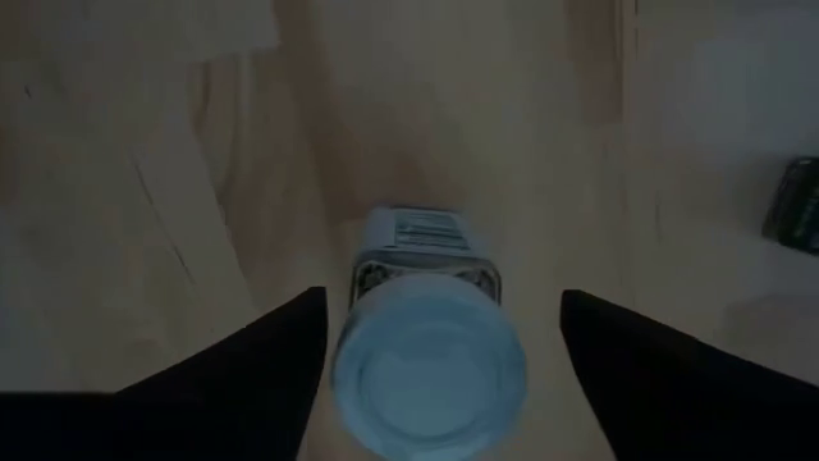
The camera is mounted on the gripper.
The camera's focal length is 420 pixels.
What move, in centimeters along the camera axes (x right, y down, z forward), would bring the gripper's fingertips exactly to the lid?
(-0.7, 1.0, -1.8)

